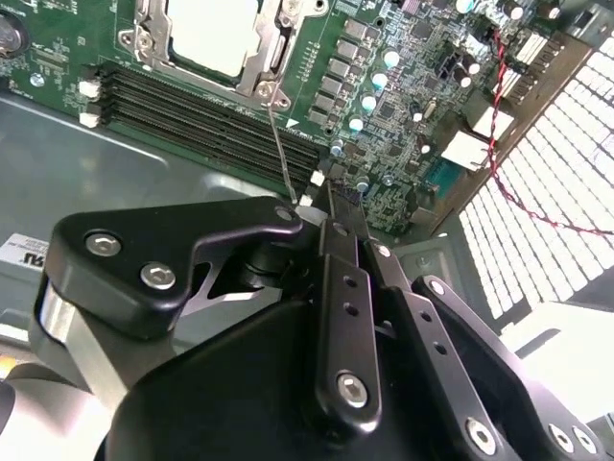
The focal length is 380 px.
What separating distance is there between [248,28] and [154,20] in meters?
0.050

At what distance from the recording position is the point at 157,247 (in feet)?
0.266

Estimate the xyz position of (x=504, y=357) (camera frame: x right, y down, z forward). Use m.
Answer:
(0.052, 0.034, 0.099)

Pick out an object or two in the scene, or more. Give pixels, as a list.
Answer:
- thin wire locking lever (279, 144)

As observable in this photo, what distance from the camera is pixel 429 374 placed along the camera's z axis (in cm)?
7.6

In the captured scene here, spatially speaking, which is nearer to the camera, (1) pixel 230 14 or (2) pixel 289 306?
(2) pixel 289 306

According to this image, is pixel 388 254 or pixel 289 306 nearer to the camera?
pixel 289 306

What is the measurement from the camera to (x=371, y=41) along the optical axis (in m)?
0.200

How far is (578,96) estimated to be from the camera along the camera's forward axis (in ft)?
0.531

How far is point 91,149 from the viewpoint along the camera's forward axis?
23.6cm

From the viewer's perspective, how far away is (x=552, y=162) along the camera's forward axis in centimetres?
16.4

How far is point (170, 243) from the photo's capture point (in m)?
0.084

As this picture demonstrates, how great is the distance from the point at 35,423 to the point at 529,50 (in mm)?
433

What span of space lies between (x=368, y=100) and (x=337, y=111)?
0.071 feet

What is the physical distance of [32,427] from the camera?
1.012 feet

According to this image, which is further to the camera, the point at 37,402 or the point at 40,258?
the point at 37,402

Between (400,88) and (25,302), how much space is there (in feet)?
0.690

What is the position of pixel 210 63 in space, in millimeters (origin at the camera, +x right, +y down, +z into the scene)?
(-52, -90, 208)
